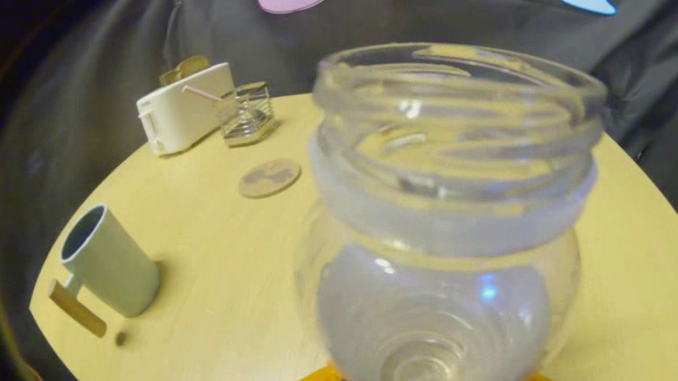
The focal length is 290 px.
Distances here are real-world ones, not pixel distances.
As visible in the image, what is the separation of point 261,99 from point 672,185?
1100 mm

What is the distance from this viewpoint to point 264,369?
7.27 inches

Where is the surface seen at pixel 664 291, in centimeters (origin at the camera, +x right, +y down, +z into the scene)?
(30.3, 9.4, 13.3)

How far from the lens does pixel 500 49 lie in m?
0.605

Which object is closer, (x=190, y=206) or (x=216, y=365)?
(x=216, y=365)

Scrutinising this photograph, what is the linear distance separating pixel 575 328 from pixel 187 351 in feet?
1.115

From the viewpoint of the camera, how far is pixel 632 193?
0.250 m

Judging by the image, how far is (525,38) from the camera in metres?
0.557

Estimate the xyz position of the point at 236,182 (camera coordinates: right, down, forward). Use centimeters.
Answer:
(-14.8, -1.9, 40.9)

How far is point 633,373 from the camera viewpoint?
92 millimetres

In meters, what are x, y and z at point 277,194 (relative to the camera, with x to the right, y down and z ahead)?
(-0.076, 0.003, 0.360)

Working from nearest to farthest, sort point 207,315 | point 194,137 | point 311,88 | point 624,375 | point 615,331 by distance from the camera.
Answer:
point 624,375 → point 615,331 → point 207,315 → point 194,137 → point 311,88

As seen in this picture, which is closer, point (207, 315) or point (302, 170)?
point (207, 315)

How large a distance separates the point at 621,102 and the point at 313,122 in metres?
0.805

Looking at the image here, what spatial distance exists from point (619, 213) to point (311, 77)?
33.53 inches

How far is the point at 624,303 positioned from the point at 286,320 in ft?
0.972

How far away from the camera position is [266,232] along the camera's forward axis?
0.307m

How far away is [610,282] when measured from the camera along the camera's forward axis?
0.548 ft

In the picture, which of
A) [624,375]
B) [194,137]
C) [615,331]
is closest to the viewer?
[624,375]

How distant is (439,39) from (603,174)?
57.3 cm

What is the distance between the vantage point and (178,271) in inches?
11.63

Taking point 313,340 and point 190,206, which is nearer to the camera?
point 313,340

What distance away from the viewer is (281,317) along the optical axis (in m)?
0.220
